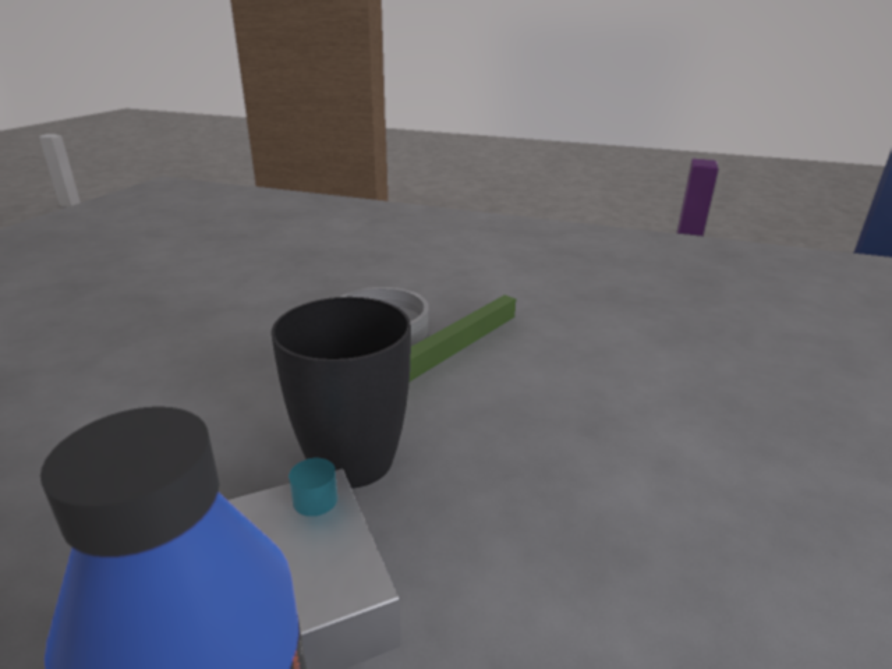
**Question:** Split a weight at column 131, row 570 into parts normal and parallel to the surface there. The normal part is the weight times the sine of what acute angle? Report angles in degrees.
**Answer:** 24

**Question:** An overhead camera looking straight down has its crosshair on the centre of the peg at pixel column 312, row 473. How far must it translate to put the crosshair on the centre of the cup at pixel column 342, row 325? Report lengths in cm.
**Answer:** 6

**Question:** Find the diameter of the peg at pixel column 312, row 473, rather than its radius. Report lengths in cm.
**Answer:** 2

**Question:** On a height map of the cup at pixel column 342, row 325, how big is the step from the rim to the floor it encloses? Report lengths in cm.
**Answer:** 8

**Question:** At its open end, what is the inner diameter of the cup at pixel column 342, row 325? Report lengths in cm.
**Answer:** 7

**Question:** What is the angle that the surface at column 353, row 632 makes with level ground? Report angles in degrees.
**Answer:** 90

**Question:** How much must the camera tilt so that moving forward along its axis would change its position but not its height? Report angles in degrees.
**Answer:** 29

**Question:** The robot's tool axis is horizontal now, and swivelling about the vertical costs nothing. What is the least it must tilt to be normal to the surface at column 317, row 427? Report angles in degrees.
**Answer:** 7

